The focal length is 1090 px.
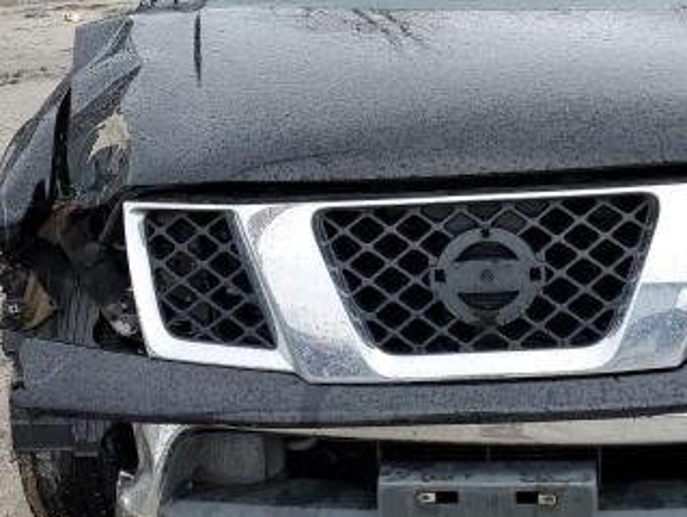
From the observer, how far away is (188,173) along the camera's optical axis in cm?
171

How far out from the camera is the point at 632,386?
62.2 inches

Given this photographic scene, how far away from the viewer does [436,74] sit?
71.0 inches

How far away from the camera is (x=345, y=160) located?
64.9 inches

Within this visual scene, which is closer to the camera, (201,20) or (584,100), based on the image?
(584,100)

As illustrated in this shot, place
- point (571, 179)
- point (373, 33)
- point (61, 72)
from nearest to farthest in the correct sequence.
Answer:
point (571, 179), point (373, 33), point (61, 72)

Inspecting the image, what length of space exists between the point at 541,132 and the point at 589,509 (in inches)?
22.1

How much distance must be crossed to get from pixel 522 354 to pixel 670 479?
32 centimetres

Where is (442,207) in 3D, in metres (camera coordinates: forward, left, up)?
(1.64, -0.15, 0.08)

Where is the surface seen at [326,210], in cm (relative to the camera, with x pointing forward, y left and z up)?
(166, 3, 7)

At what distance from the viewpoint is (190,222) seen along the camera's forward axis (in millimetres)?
1734

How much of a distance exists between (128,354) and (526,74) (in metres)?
0.78

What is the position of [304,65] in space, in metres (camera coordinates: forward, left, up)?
(1.94, 0.07, 0.34)

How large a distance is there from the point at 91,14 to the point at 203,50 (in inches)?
428

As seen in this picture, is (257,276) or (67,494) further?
(67,494)

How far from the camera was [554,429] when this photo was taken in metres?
1.60

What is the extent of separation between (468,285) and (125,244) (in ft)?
1.81

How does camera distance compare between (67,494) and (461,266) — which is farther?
(67,494)

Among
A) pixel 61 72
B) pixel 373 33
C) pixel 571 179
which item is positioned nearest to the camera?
pixel 571 179

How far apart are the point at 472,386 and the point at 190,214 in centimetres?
51

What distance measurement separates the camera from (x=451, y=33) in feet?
6.55

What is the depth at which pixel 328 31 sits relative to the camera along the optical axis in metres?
2.11

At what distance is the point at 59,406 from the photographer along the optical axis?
177cm
